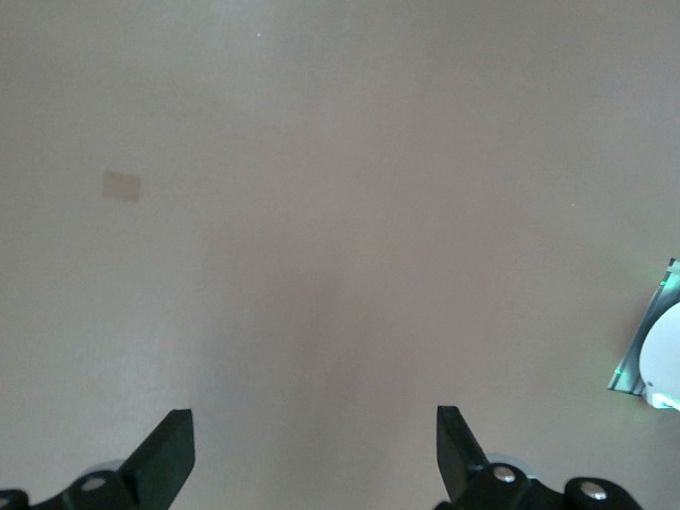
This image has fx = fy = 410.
point [453, 198] range from camera: 436 millimeters
range to point [350, 148]: 397 millimeters
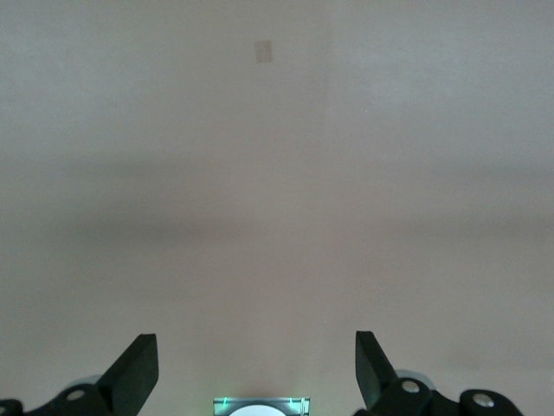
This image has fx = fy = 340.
point [299, 340] range from camera: 640 millimeters
range to point [26, 88]: 491 millimeters
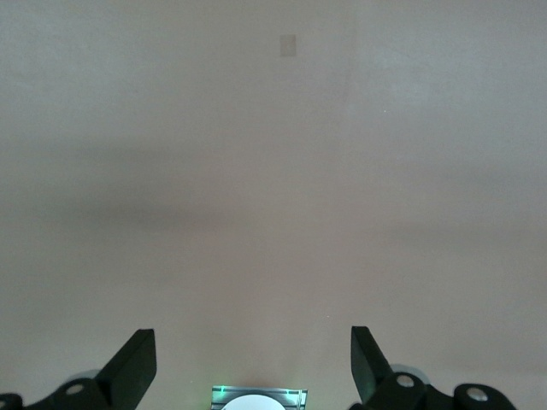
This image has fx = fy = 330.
point [255, 108] range from camera: 508 millimeters
range to point [432, 373]: 678 millimeters
